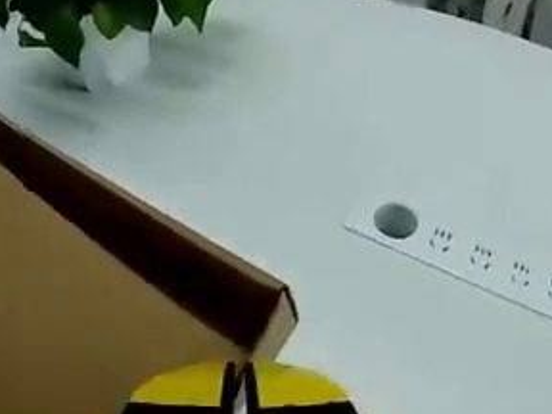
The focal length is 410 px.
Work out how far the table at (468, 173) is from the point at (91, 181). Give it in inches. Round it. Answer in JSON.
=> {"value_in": 15}
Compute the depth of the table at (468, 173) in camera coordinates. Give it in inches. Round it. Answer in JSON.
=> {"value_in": 16}
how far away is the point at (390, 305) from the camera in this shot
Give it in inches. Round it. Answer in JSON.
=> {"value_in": 12}
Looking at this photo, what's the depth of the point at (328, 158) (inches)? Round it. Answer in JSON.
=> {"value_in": 17}
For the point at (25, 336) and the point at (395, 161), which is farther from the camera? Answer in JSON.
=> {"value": "point at (395, 161)"}
